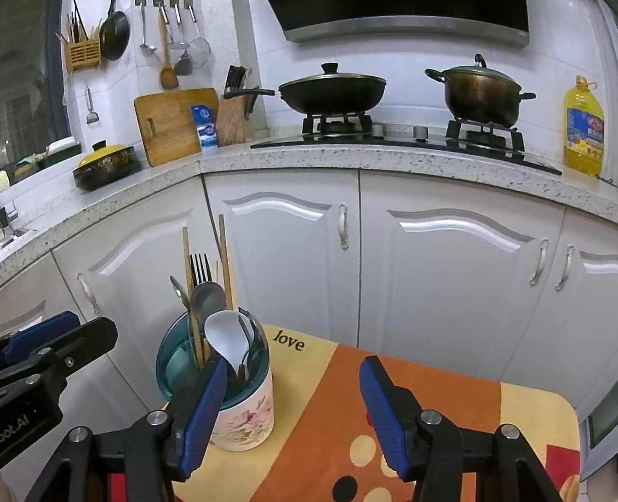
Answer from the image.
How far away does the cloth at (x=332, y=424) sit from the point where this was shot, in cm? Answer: about 30.0cm
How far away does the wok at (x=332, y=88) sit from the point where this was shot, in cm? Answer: about 67.4cm
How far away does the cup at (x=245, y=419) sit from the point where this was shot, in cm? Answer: about 23.3cm
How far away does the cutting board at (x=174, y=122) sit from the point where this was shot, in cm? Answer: about 91.6cm
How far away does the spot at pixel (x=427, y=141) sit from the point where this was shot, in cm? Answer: about 60.0cm
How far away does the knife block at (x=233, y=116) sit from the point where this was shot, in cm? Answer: about 100.3cm
